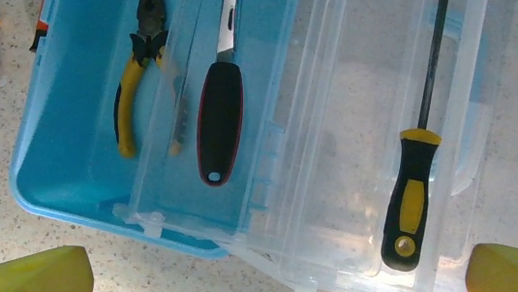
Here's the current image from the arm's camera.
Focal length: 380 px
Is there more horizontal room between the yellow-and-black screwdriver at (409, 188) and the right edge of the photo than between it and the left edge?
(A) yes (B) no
B
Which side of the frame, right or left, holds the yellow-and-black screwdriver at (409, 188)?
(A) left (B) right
B
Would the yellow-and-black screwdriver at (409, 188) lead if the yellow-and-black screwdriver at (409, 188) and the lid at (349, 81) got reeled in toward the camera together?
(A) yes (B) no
A
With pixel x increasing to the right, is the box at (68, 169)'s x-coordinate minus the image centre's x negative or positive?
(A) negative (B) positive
A
